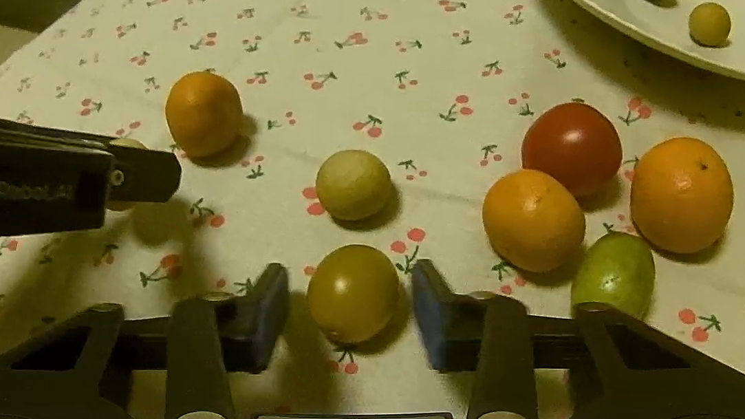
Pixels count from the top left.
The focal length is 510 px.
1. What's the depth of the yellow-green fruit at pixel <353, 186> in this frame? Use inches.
7
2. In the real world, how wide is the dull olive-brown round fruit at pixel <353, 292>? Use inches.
1
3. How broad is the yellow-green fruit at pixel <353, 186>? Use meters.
0.03
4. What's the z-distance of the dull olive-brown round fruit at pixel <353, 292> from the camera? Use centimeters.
15
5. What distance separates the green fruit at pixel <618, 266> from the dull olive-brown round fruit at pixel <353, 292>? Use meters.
0.08
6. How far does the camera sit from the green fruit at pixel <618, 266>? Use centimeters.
14
